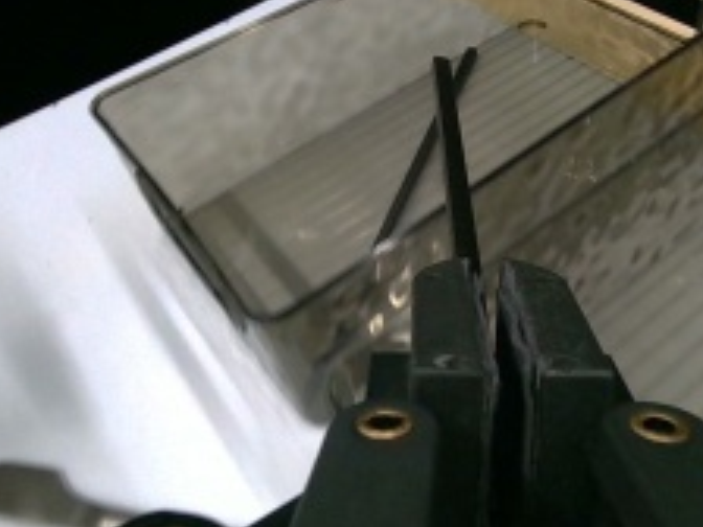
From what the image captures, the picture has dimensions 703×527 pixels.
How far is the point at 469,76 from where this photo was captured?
386mm

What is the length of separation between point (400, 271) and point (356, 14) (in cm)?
17.8

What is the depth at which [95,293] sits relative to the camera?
33.6 cm

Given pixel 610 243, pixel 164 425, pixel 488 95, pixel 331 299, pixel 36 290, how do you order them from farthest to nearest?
pixel 488 95 → pixel 36 290 → pixel 164 425 → pixel 610 243 → pixel 331 299

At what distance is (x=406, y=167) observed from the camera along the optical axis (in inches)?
13.69

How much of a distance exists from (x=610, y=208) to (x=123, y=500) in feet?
0.684

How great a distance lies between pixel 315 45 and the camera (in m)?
0.344

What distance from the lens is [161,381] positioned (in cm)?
29.6

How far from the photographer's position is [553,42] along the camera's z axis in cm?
39.3

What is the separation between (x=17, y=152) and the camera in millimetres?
422

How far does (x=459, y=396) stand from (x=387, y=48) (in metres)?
0.324

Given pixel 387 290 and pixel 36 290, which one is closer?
pixel 387 290

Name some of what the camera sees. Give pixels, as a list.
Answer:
- black chopstick (456,167)

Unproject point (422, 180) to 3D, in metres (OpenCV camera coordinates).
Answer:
(0.036, -0.041, 0.338)

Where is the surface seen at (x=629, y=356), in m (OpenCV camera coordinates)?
(0.108, 0.036, 0.256)

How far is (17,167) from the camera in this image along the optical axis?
1.354 feet

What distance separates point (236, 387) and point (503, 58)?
243mm

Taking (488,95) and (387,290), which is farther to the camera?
(488,95)
